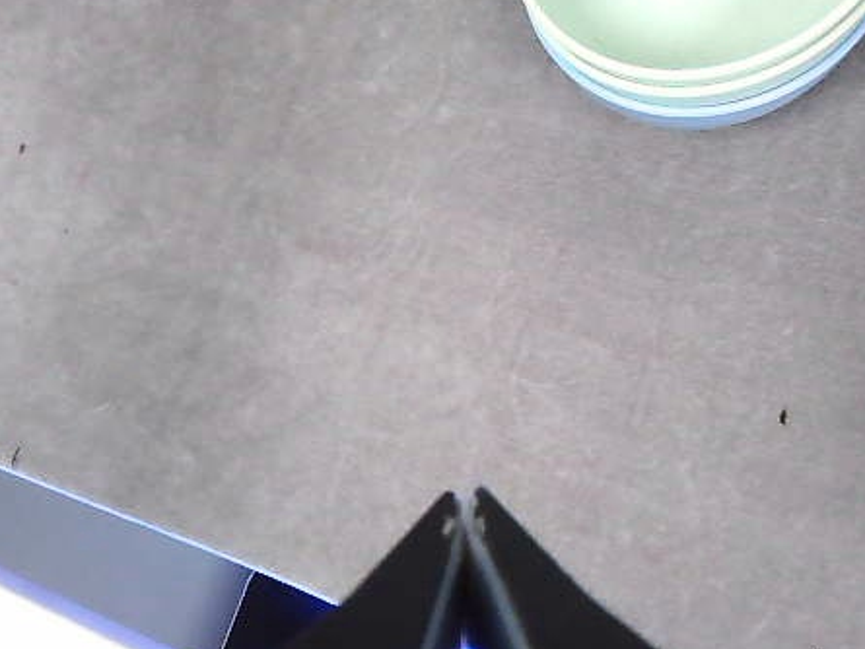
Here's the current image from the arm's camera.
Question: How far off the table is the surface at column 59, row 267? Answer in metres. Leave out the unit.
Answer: 0.000

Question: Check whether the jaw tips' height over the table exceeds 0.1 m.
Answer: yes

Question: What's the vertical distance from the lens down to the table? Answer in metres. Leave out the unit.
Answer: 0.359

